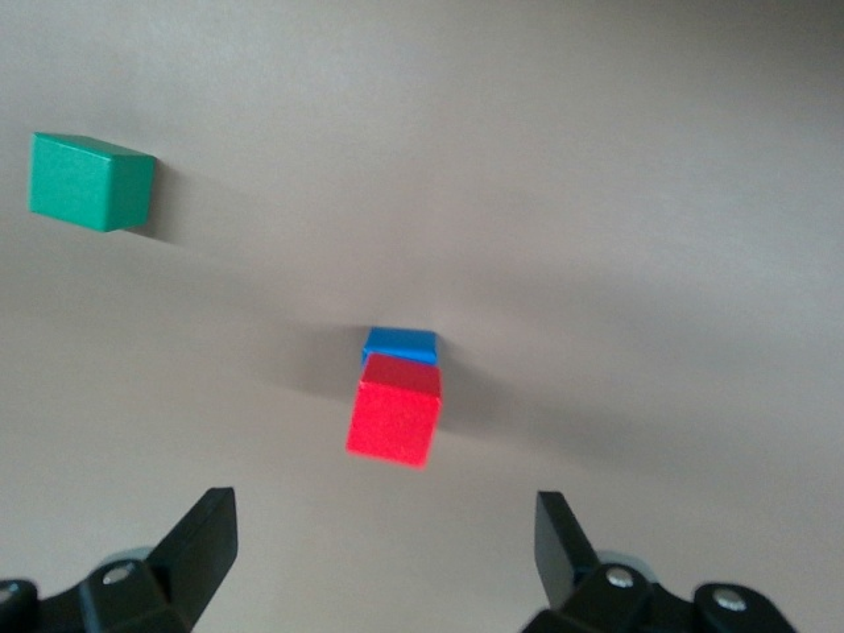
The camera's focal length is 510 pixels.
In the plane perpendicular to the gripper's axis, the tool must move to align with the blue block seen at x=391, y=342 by 1.1 centimeters to the left and 2.0 centimeters up.
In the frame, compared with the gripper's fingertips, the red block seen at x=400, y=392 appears higher.
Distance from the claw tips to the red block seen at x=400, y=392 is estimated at 13.9 centimeters.
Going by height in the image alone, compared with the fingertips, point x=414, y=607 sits lower.
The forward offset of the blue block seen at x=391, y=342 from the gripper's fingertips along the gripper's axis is 20.0 centimeters.
